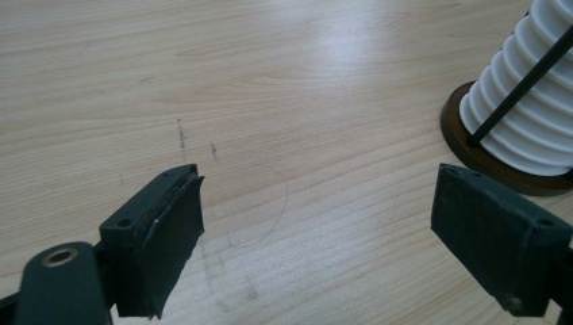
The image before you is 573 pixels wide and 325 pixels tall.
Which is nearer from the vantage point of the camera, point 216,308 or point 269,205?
point 216,308

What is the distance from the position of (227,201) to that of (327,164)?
7.4cm

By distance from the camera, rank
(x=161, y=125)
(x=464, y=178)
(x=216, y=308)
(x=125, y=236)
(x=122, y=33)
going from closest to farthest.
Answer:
1. (x=125, y=236)
2. (x=464, y=178)
3. (x=216, y=308)
4. (x=161, y=125)
5. (x=122, y=33)

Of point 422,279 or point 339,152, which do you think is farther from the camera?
point 339,152

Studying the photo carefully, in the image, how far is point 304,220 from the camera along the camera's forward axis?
0.186 metres

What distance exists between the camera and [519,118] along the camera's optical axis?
0.178m

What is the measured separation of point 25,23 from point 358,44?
32.9cm

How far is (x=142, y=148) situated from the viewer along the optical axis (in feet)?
0.691

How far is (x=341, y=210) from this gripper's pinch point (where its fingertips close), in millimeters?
84

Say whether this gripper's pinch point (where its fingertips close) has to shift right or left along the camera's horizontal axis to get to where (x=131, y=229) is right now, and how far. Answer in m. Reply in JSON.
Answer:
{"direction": "left", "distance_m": 0.042}

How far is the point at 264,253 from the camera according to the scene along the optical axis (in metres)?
0.173

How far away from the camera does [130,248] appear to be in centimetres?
6.2

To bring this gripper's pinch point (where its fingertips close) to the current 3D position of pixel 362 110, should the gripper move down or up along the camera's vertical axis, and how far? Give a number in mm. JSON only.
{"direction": "up", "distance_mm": 50}

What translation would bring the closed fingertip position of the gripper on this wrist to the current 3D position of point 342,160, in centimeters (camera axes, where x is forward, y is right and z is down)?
(9.8, 3.1, -0.9)

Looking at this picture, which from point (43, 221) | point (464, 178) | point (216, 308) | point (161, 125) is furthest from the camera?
point (161, 125)

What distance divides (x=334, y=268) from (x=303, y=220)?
0.034 m

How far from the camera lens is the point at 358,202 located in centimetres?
19.4

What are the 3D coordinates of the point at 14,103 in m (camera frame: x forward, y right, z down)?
(0.229, -0.215, -0.047)

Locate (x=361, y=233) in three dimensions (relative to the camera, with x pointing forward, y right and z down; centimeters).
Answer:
(18.2, 4.6, 4.4)

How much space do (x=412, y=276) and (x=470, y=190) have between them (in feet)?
0.352

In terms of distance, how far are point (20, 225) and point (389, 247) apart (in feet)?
0.735

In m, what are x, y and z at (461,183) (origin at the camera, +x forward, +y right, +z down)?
(0.085, 0.051, 0.006)

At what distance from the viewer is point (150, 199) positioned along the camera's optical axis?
0.240ft

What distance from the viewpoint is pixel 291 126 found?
0.747ft

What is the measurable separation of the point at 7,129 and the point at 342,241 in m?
0.254

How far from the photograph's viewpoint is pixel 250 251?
17.4 centimetres

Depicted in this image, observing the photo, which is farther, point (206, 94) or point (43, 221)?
point (206, 94)
